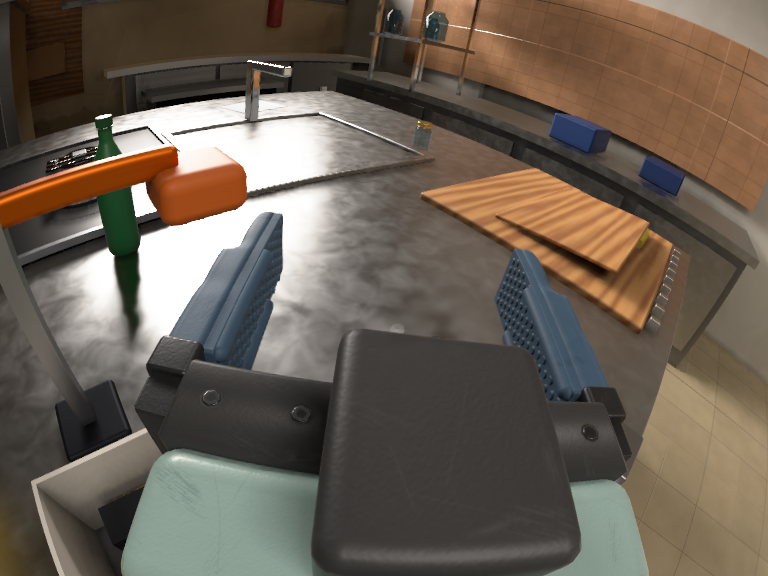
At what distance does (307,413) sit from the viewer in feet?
0.219

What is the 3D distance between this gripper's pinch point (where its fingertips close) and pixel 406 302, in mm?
520

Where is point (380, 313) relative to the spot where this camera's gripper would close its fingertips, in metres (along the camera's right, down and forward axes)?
(-0.011, 0.055, 0.483)

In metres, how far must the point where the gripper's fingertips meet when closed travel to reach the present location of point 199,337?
0.090

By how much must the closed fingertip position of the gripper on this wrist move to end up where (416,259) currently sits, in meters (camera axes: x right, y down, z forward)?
(0.063, -0.047, 0.635)

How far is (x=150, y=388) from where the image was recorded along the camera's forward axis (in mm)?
74

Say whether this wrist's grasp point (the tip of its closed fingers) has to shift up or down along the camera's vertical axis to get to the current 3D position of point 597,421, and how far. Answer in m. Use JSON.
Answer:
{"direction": "down", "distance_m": 0.043}

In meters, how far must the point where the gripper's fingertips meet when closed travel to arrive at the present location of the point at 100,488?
0.349

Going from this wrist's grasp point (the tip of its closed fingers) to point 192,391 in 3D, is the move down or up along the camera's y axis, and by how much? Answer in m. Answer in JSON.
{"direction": "down", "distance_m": 0.033}

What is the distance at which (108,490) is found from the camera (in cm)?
26.1

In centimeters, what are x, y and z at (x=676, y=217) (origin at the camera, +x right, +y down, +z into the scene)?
(174.2, -42.0, 178.1)

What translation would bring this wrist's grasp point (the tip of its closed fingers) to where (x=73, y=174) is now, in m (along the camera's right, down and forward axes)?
(-0.265, -0.082, 0.078)

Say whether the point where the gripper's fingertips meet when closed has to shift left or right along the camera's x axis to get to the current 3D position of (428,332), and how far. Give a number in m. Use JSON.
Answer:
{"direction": "right", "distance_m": 0.068}

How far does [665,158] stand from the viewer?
86.59 inches

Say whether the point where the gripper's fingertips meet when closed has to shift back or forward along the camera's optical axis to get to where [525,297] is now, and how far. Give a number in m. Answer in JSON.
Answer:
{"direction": "back", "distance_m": 0.028}

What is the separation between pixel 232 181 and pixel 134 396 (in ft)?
1.076

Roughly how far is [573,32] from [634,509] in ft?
10.621

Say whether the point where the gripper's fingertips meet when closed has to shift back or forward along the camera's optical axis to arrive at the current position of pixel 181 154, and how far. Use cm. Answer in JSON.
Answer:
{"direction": "forward", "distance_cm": 17.2}

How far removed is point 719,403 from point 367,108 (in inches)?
117.27

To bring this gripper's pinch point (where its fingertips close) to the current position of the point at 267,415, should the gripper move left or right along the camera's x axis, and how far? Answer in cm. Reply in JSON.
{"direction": "left", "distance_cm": 2.7}
